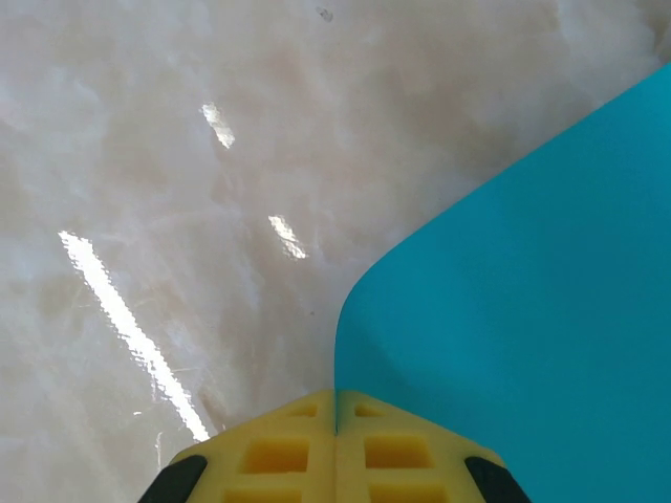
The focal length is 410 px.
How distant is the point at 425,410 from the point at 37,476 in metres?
0.109

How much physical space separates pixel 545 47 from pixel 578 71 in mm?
13

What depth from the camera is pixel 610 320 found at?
0.123 m

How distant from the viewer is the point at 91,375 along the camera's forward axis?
0.115 m

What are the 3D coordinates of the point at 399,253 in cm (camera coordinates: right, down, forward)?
(1.9, -0.1, 12.2)

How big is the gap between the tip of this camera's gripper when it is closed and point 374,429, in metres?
0.023

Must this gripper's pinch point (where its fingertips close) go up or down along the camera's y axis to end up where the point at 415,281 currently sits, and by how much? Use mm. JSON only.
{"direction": "up", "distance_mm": 28}

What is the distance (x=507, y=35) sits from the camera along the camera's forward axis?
0.133 metres

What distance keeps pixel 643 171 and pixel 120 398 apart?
173mm

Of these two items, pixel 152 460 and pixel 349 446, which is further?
pixel 152 460

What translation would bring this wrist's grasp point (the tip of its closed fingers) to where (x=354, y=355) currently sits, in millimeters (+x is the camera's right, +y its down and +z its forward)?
(5, -6, 26)

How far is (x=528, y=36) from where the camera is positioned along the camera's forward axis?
133 millimetres

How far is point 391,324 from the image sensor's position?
0.120m

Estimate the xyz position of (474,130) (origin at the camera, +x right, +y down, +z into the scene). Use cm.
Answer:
(4.4, -4.0, 12.9)

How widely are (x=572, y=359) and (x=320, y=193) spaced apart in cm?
9.0

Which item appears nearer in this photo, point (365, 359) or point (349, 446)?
point (349, 446)

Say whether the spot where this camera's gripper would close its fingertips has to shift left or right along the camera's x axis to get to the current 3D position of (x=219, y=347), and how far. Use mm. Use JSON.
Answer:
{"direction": "left", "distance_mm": 34}

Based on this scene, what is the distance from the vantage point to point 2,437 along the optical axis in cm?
11.2

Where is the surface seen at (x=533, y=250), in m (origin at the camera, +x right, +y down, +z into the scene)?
(0.059, -0.002, 0.123)

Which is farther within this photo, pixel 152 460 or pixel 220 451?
pixel 152 460

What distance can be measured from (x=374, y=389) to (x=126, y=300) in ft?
0.248

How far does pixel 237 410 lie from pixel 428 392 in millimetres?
55

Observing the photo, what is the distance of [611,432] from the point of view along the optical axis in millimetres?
119

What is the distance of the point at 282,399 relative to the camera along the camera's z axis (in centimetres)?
11.8

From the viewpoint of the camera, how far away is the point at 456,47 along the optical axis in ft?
0.431
